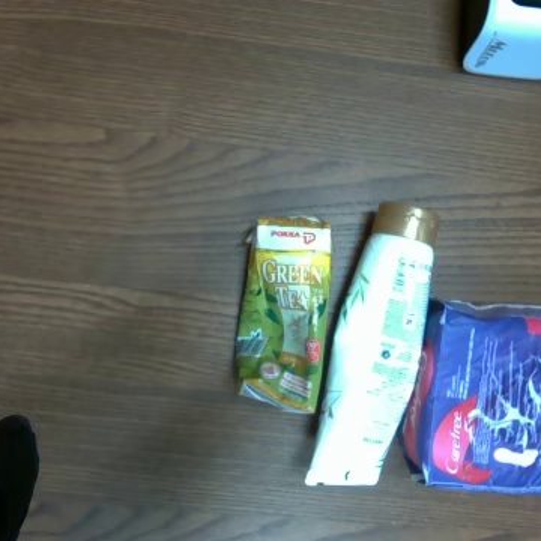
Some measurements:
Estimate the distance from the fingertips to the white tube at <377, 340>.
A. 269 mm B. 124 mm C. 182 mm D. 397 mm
A.
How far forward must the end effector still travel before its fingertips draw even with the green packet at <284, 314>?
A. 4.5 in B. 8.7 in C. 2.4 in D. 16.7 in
B.
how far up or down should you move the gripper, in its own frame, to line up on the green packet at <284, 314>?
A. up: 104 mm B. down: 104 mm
B.
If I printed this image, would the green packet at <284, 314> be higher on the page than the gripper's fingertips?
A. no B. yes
B.
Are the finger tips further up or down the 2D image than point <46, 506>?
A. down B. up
B.
